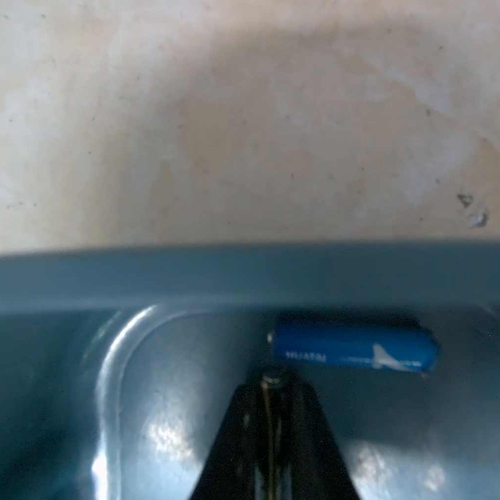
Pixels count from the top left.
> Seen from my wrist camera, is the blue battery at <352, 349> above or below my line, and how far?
up 23 millimeters
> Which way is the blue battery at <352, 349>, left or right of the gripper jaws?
right
